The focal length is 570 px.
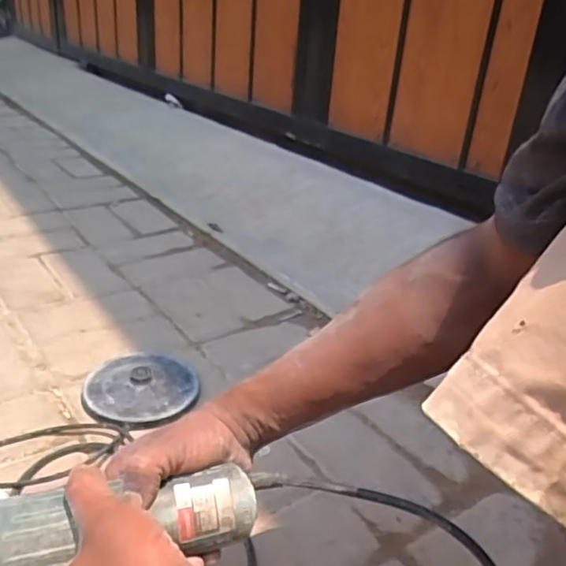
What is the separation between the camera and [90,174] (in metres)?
1.47

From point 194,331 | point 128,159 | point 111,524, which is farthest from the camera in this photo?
point 128,159

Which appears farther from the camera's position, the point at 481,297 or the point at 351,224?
the point at 351,224

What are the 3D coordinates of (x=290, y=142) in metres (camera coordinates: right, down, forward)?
(0.019, -0.363, 1.467)

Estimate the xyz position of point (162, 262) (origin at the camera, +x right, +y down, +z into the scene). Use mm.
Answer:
(-231, -40, 1095)

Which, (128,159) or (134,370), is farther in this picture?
(128,159)

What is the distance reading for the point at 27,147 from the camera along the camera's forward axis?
1.64m

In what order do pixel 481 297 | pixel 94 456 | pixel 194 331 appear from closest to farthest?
pixel 481 297
pixel 94 456
pixel 194 331

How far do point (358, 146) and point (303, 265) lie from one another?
0.36 m

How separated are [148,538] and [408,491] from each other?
392mm

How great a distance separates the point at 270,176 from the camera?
54.37 inches

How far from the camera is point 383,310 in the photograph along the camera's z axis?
0.42m

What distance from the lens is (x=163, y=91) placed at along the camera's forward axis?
71.85 inches

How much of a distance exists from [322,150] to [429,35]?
15.40 inches

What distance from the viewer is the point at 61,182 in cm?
139.4

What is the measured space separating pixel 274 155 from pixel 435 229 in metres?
0.55

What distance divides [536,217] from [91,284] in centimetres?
85.5

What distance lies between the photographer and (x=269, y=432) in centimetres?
43.6

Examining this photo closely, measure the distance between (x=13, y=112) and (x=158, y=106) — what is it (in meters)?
0.57

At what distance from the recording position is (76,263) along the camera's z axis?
1056 millimetres

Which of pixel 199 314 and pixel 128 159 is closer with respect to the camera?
pixel 199 314

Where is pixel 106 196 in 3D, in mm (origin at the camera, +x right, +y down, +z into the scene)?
(-416, -204, 1344)

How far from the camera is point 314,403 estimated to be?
1.408 ft
